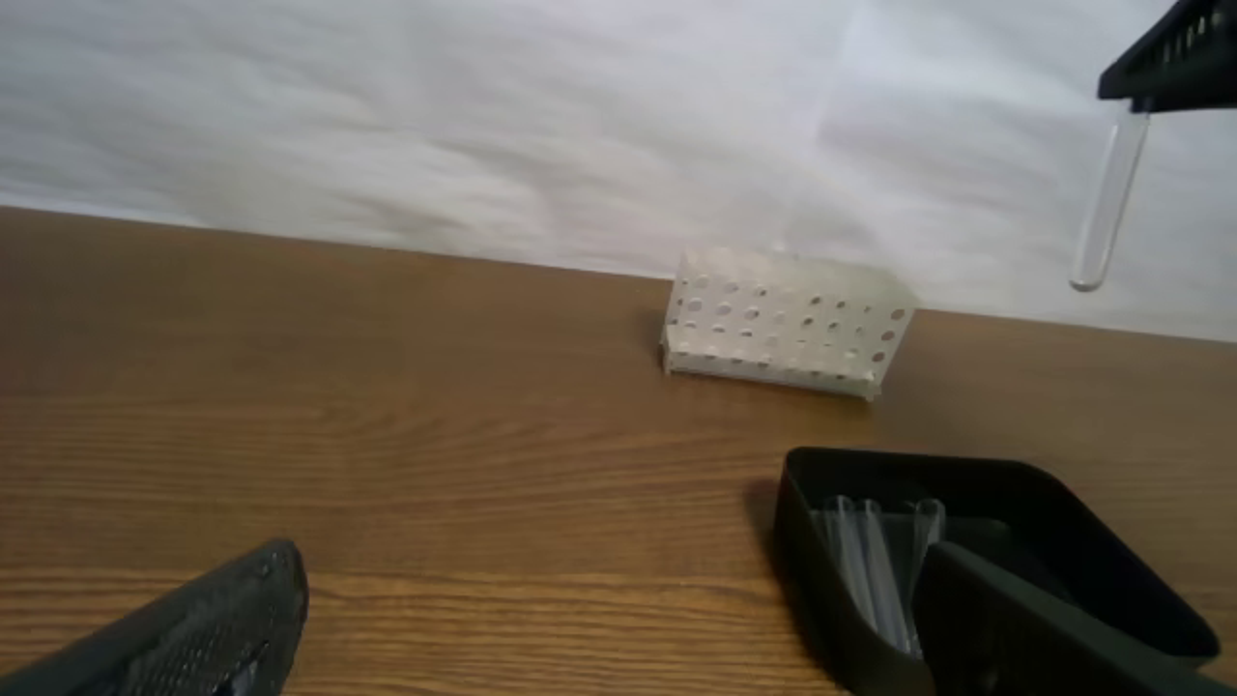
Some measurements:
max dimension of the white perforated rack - 7.5 inches
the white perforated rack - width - 3.9 inches
